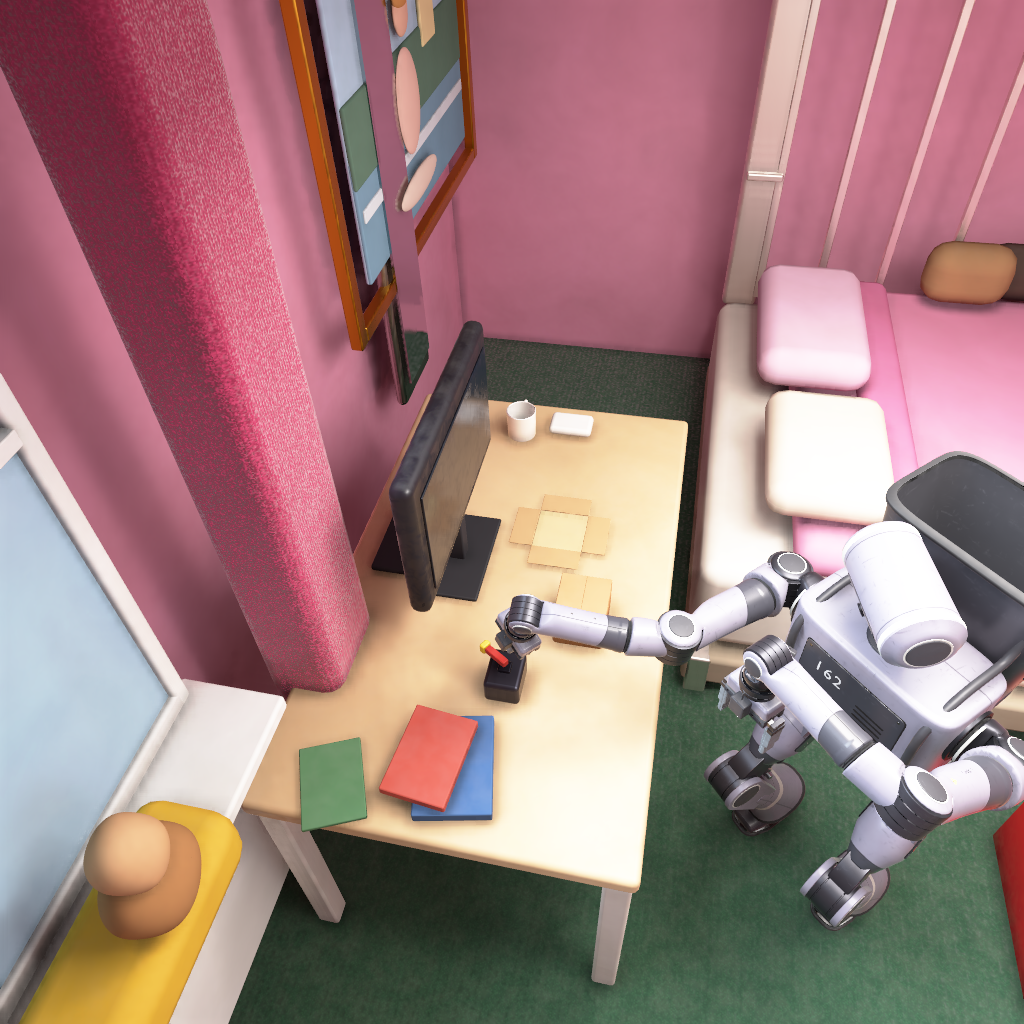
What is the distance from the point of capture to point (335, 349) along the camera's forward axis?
102.53 inches

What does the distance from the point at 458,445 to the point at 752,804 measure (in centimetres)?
118.9

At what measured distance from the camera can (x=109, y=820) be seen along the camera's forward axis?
1218mm

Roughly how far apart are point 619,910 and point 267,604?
95.3 centimetres

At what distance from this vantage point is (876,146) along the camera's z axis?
3.109 meters

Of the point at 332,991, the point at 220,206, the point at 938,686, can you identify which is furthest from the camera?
the point at 332,991

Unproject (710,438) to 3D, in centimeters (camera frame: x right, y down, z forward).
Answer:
(67.2, -24.9, 277.9)

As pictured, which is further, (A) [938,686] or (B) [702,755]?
(B) [702,755]

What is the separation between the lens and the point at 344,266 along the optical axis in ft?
7.269

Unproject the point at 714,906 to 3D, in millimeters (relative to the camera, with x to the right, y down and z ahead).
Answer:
(544, 1061, 2208)

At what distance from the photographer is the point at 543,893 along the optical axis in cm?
224.7

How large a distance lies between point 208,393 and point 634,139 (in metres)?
2.600

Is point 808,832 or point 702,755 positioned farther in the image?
point 702,755

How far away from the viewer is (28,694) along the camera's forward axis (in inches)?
50.67

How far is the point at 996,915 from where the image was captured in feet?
7.114

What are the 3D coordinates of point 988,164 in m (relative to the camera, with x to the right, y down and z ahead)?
(1.599, -1.166, 2.757)

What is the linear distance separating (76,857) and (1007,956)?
7.222ft

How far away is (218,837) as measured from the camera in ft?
4.776

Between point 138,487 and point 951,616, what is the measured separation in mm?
1535

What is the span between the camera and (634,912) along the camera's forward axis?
2205 millimetres

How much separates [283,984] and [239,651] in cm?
85.9

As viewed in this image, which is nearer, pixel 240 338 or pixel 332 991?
pixel 240 338

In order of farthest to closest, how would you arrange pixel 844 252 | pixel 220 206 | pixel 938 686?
pixel 844 252, pixel 938 686, pixel 220 206
